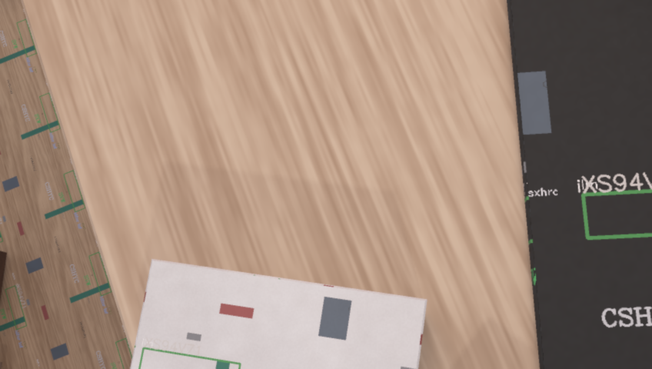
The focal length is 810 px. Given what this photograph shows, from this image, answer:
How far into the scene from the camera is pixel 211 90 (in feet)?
1.519

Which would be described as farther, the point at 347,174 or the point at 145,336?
the point at 347,174

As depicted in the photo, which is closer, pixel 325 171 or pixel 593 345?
pixel 593 345

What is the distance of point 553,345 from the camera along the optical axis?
404mm

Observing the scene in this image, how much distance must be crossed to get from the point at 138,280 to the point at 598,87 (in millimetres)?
269

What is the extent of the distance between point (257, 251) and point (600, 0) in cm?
23.1

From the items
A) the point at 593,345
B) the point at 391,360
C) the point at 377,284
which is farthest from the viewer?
the point at 377,284

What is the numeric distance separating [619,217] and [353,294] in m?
0.152

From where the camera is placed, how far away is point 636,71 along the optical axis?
429 mm

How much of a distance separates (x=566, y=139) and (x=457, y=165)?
0.058 meters

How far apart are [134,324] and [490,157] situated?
213mm

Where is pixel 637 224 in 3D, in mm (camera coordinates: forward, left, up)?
(412, -159, -21)

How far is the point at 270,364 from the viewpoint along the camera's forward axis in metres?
0.356

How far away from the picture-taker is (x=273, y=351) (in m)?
0.357

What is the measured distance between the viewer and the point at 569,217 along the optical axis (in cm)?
41.7

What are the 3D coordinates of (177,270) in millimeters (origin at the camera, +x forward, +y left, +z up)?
(369, 68, -39)

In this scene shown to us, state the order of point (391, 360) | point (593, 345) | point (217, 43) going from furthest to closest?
point (217, 43) → point (593, 345) → point (391, 360)

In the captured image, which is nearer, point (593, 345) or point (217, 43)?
point (593, 345)

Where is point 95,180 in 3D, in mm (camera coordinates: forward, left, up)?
(459, 131, 2)

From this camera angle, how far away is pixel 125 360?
138.8 cm

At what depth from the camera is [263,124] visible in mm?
455

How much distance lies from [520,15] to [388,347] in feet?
0.667

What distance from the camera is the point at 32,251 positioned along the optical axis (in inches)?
57.02
